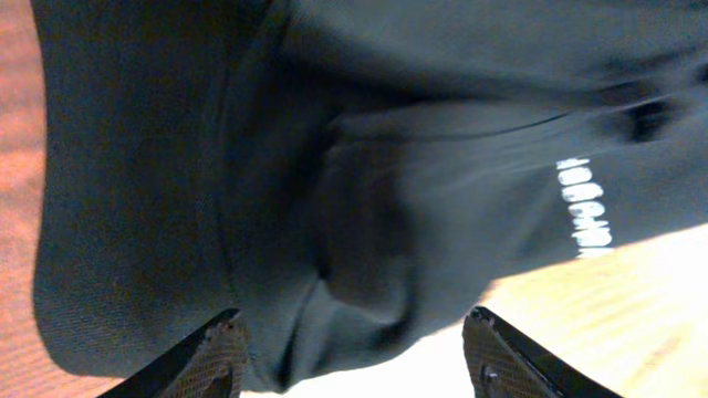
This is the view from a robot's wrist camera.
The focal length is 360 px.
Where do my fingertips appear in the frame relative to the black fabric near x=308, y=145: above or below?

Below

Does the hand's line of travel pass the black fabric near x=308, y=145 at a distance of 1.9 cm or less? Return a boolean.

False

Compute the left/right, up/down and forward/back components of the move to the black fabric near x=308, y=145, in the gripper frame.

Left 1.9 cm, then up 2.8 cm, then forward 6.8 cm

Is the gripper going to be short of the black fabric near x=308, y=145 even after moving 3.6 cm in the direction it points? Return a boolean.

True

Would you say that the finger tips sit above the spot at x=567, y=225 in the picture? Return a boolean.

False

